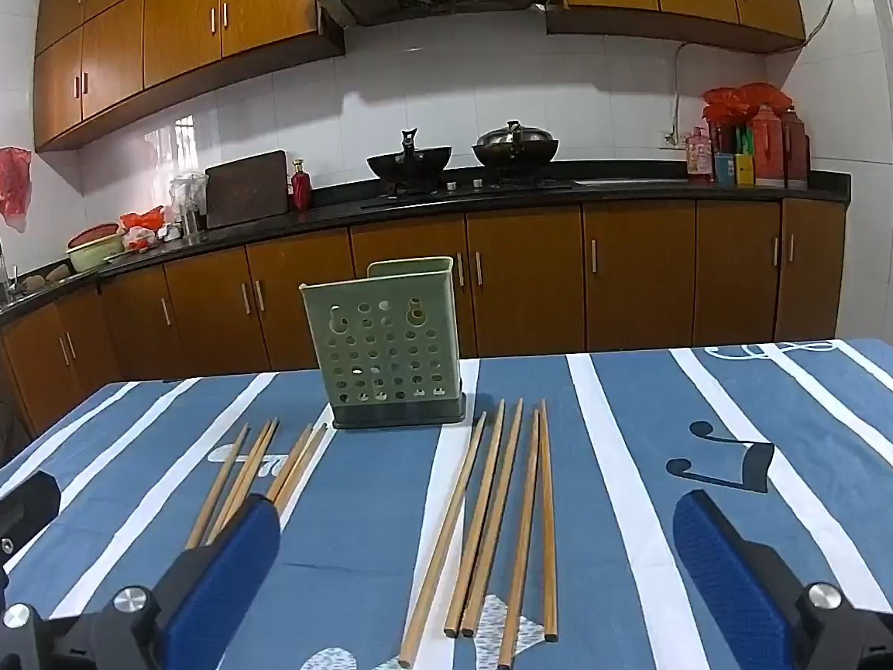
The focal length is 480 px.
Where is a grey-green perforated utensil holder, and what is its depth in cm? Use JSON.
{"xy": [383, 331], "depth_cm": 41.2}
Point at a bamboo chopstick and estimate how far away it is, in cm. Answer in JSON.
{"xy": [478, 590], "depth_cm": 25.6}
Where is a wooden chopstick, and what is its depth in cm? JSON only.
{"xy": [534, 440], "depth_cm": 40.1}
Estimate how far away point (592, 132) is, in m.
1.885
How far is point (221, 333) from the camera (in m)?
1.597
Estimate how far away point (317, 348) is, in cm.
42.0
